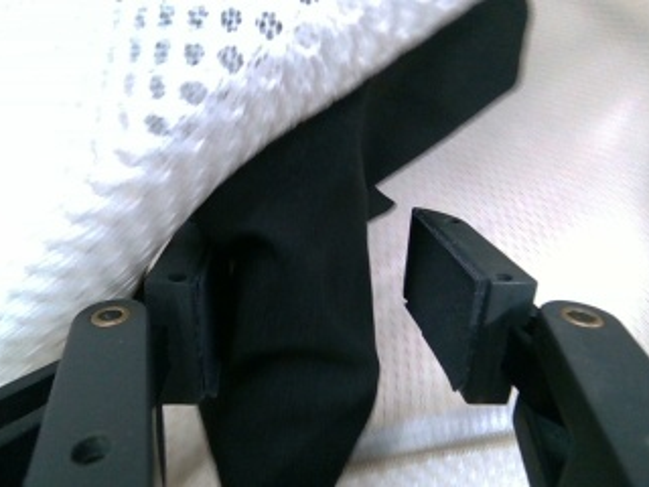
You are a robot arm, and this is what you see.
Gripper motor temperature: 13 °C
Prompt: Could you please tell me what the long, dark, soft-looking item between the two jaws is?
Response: It looks like a strip of black cloth.

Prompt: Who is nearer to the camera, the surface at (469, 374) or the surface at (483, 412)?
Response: The surface at (469, 374).

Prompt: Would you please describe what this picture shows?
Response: A gripper's two dark jaws are open around a piece of black fabric, with a textured white material bearing small dark flower-like prints at the upper left and a pale, textured surface behind.

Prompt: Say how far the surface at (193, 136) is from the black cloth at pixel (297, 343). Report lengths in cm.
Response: 4.3 centimeters.

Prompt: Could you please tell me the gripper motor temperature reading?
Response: It is 13 °C.

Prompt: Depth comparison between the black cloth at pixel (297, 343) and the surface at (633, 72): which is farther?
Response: The surface at (633, 72).

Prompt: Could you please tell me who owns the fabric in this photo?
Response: I'm sorry, but the photo doesn't show who owns it.

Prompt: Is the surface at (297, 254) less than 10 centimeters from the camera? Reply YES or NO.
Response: YES.

